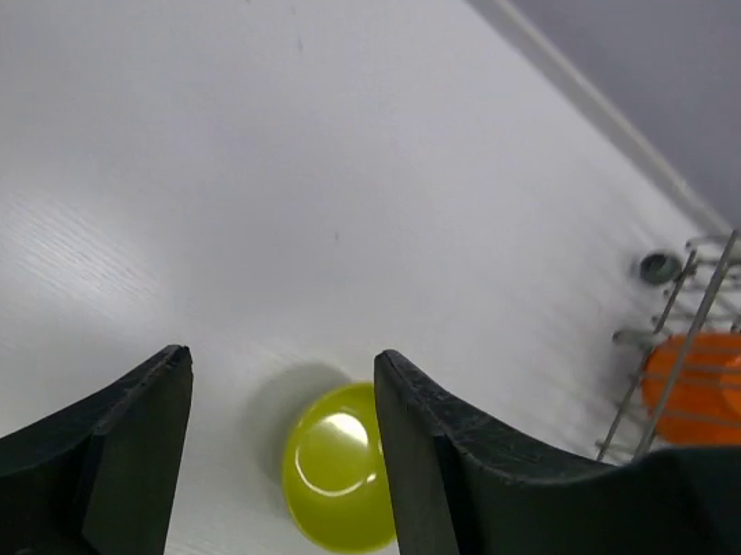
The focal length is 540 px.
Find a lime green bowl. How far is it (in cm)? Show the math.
Position in the image: (336, 489)
Edges: (322, 397), (345, 553)
Apparent size = √((345 − 322)² + (553 − 397)²) = 158 px
Physical size ≈ 10.3 cm
Depth = focal length × physical size / apparent size = 540 × 10.3 / 158 = 35.2 cm
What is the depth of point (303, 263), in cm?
39.1
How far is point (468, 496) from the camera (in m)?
0.07
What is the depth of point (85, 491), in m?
0.08
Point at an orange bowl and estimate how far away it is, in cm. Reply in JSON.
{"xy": [711, 368], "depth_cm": 41.6}
